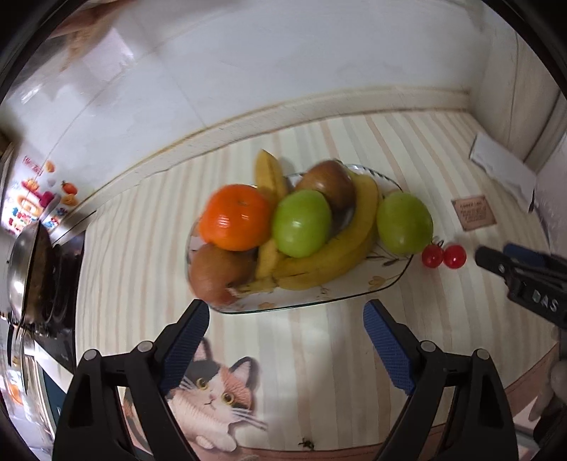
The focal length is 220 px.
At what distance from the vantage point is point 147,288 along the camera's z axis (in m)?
0.292

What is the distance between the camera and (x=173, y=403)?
0.683 ft

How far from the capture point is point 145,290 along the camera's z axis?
0.956 ft

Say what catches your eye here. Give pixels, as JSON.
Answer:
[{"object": "stove", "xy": [69, 295]}, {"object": "brown plaque", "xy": [474, 213]}, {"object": "glass plate", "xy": [354, 292]}]

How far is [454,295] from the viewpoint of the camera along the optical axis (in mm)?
188

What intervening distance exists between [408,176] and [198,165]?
0.356 metres

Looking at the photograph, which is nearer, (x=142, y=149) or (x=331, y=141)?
(x=331, y=141)

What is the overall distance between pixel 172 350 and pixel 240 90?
1.180 ft

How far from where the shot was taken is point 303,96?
311 mm

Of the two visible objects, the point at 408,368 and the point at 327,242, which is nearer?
the point at 408,368

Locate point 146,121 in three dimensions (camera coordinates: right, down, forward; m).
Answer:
(-0.252, -0.218, 0.291)

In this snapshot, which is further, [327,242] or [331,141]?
[331,141]

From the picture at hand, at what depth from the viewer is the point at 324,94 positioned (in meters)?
0.307

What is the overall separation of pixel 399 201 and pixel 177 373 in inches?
7.96

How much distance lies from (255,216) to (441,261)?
203mm

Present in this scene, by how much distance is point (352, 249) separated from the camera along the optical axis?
202mm

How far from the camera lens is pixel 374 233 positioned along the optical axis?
20.7cm

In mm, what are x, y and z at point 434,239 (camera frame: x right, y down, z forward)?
(181, -2, 220)
